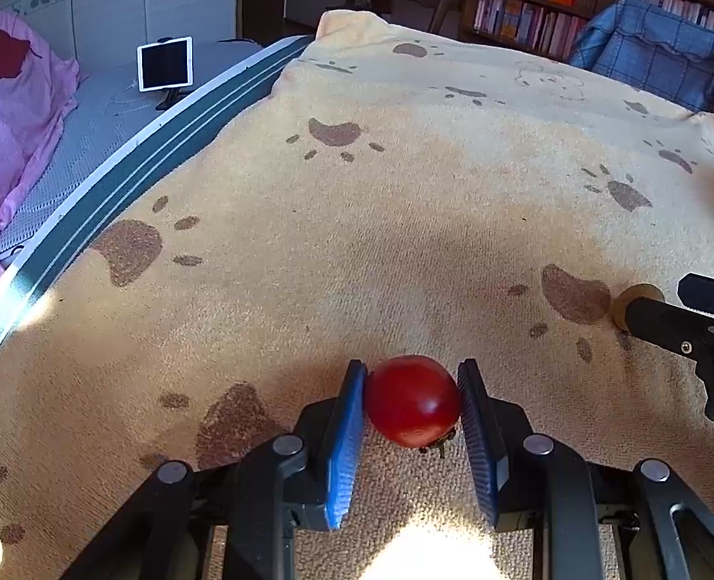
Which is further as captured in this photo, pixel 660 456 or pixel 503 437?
pixel 660 456

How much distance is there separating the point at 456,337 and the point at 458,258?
5.0 centimetres

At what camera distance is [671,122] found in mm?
387

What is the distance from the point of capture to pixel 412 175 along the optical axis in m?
0.243

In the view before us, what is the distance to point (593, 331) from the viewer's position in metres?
0.166

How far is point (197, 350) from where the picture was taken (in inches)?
5.86

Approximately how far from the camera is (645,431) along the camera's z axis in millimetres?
127

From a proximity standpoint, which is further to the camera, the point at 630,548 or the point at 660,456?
the point at 660,456

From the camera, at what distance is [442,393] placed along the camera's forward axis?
0.351 feet

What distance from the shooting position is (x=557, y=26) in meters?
1.280

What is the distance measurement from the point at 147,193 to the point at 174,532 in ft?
0.664

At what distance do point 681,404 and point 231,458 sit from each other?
0.199 m

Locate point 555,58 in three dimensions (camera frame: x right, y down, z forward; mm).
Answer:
(857, -1043, 1353)

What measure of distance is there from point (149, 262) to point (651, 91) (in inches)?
55.61

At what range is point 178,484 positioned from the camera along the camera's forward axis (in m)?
0.067

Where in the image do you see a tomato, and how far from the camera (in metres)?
[413,399], 0.106 metres

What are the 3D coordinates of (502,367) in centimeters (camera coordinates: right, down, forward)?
(6.0, 3.3, 15.2)

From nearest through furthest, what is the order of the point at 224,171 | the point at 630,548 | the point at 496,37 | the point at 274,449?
the point at 630,548
the point at 274,449
the point at 224,171
the point at 496,37
